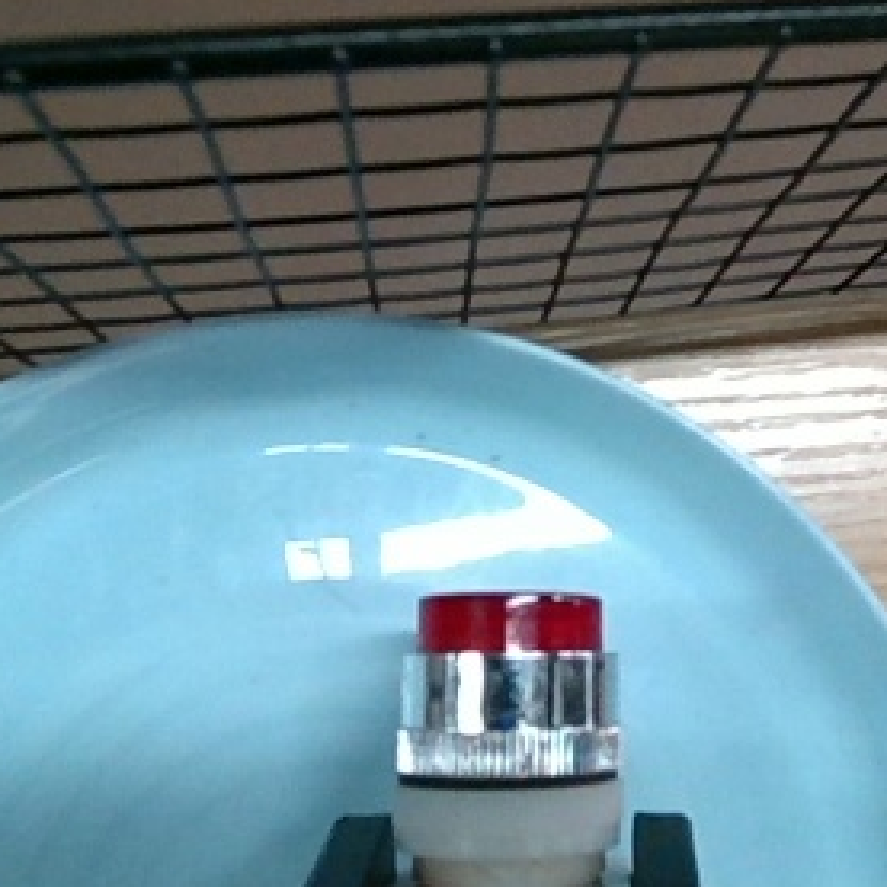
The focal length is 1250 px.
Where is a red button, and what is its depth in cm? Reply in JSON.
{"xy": [456, 622], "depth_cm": 14.9}
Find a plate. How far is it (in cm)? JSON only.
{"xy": [27, 725], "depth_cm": 18.3}
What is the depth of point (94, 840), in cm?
18.3
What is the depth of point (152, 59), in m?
0.110
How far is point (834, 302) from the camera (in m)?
0.248
